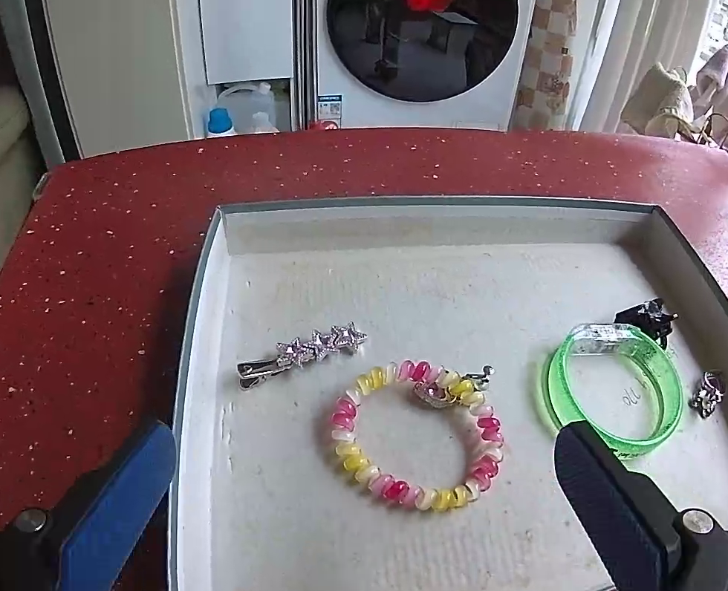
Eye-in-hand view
- Say how much deeper point (x=179, y=98) sits than point (x=134, y=206).
- 48.9 centimeters
- Is it more than 43 centimeters from the camera to point (x=310, y=350)? Reply YES or NO.
- NO
- distance camera point (x=374, y=76)
- 110.1 centimeters
- What's the camera's distance to point (x=331, y=207)?
- 24.8 centimeters
- What is the Euclidean distance between point (x=310, y=350) and point (x=691, y=310)?
- 23.6 centimeters
- Where along the depth axis is point (x=691, y=310), counting from the camera?
- 23.9 centimeters
